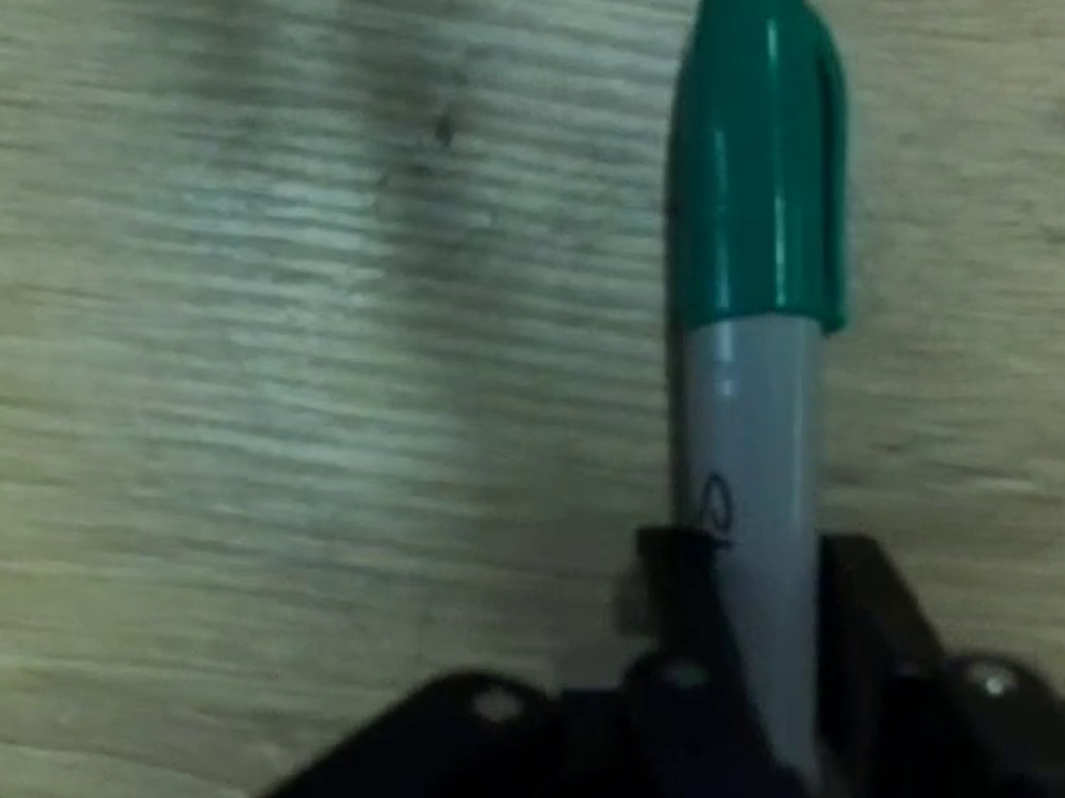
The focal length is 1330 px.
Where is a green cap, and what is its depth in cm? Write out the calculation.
Location: (760, 84)
Edge pixels: (671, 134), (846, 134)
Apparent size = 846 − 671 = 175 px
Physical size ≈ 2.3 cm
Depth = focal length × physical size / apparent size = 1330 × 2.3 / 175 = 17.5 cm
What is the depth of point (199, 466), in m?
0.183
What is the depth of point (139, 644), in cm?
18.2
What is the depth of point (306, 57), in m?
0.188
